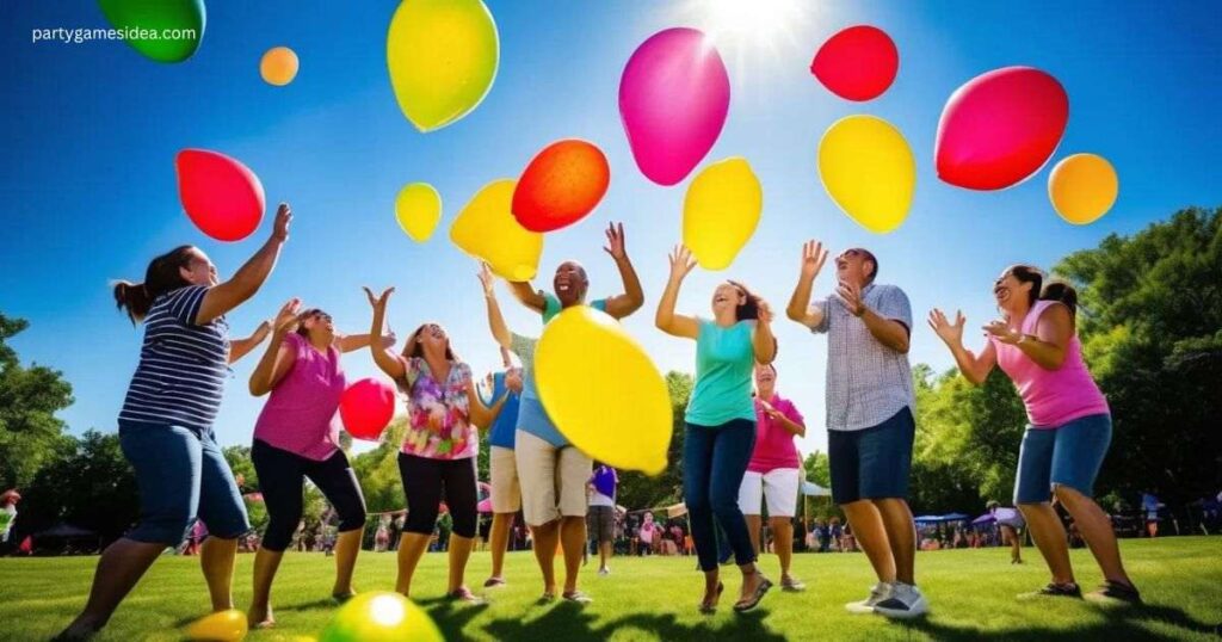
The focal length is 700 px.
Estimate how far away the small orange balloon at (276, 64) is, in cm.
516.8
